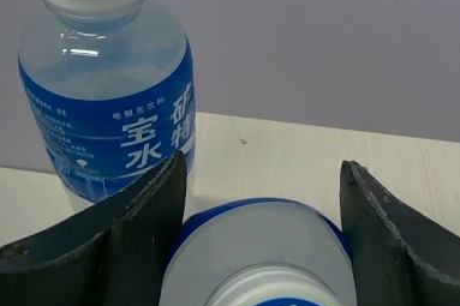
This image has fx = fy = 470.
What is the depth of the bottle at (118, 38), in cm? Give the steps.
Actual size: about 5.7 cm
Edges: (20, 74), (176, 18)
Apparent size = sqrt((176 - 20)^2 + (74 - 18)^2) = 166 px
Depth = focal length * actual size / apparent size = 470 * 5.7 / 166 = 16.1 cm
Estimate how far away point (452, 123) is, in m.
0.53
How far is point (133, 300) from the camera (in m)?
0.10
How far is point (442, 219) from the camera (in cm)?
33.3
